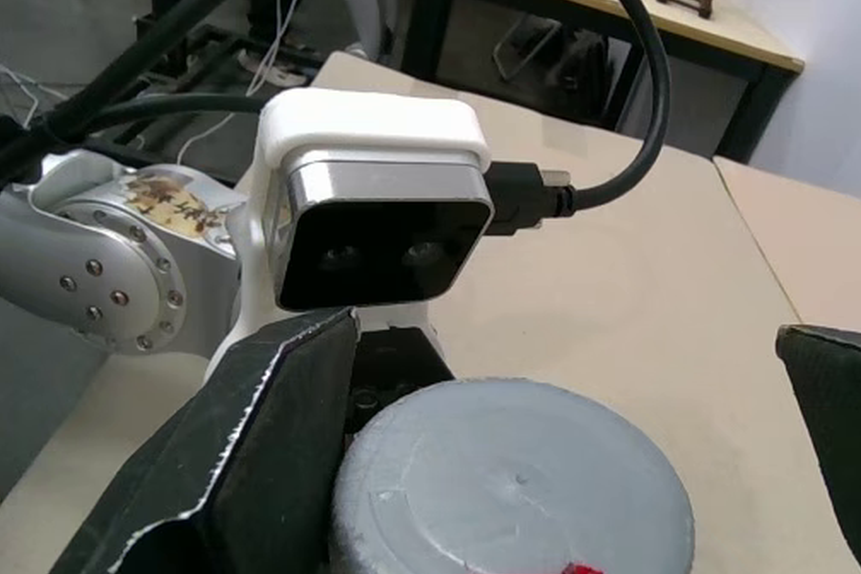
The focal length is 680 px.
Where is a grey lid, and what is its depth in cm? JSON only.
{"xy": [501, 477], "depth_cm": 8.8}
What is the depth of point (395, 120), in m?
0.131
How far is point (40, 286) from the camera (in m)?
0.213
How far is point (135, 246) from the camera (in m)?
0.209
